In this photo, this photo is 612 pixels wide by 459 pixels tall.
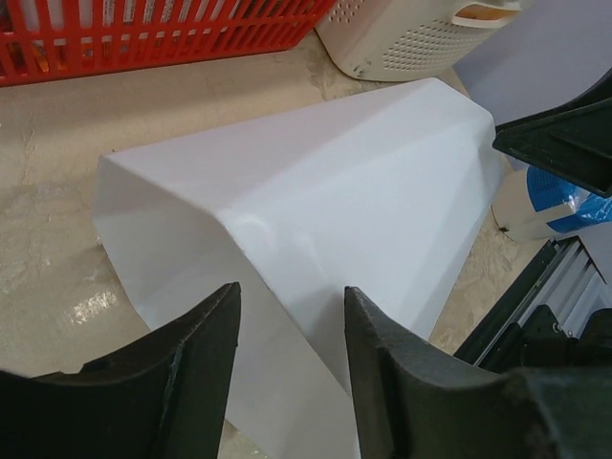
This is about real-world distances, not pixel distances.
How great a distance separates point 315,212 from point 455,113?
0.19 meters

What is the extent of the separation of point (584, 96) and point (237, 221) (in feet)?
1.12

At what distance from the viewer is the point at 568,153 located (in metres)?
0.26

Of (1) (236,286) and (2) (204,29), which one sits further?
(2) (204,29)

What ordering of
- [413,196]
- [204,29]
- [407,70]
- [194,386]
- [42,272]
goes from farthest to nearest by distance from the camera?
[407,70] → [204,29] → [42,272] → [413,196] → [194,386]

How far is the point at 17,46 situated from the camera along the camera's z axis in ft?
0.85

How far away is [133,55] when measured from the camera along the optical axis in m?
0.32

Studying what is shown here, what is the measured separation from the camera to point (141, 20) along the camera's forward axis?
0.931 feet

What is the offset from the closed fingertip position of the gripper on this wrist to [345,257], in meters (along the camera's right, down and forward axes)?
(0.022, -0.014, 0.010)

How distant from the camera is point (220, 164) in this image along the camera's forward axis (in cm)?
16.6

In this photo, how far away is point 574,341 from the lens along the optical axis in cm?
44.2

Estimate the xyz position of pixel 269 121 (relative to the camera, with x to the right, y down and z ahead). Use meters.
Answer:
(-0.025, -0.065, 0.218)

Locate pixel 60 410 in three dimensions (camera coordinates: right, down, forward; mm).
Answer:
(-31, 22, 45)

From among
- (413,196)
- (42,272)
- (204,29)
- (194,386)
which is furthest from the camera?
(204,29)

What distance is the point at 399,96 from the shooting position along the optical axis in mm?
279

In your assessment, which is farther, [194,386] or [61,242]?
[61,242]

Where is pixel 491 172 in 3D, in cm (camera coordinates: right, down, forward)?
(14.5, -4.8, 29.9)

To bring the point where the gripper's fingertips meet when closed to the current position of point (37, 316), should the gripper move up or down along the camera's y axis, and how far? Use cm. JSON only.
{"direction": "down", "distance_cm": 3.6}

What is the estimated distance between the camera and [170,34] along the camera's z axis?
315 millimetres

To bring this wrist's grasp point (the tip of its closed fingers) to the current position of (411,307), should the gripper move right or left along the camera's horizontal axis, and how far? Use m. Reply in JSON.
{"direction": "right", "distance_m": 0.056}

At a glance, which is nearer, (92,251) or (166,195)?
(166,195)

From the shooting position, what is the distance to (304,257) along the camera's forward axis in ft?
0.48

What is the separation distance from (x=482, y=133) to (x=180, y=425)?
29.8cm

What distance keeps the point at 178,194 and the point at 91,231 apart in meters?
0.19

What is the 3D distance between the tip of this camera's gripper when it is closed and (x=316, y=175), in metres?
0.06

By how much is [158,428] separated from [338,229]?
0.360 feet

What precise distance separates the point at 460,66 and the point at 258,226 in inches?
26.53
